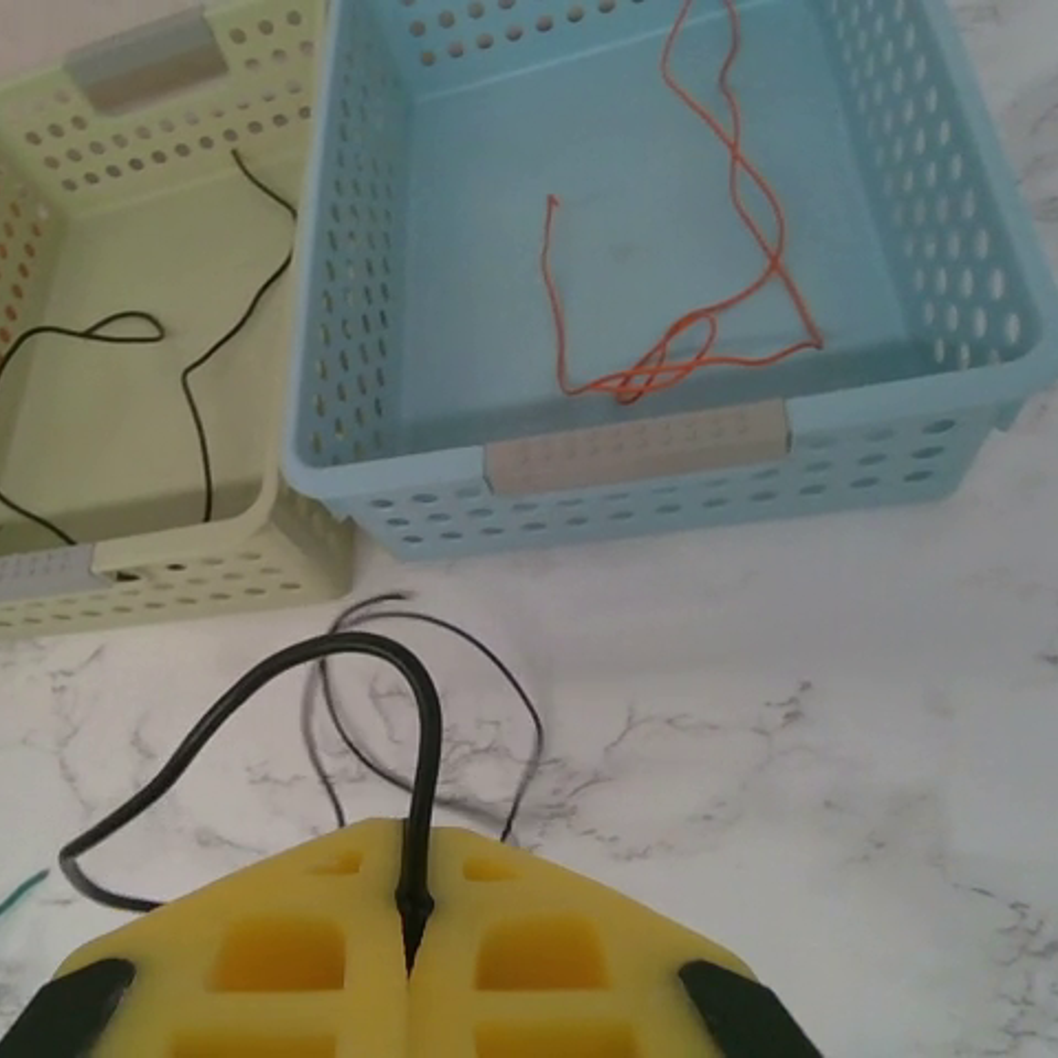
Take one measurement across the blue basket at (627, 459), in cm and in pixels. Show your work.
Physical size ≈ 21.6 cm
Edge pixels: (303, 278), (1050, 278)
Size in the image = 1050 - 303 = 747 px
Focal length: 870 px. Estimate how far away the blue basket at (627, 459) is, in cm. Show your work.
Distance from the camera = focal length · physical size / size in the image = 870 · 21.6 / 747 = 25.2 cm
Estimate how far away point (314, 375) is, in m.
0.291
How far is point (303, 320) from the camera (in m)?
0.293
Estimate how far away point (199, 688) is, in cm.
34.4
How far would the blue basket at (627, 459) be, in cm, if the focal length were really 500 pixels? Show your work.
Distance from the camera = focal length · physical size / size in the image = 500 · 21.6 / 747 = 14.5 cm
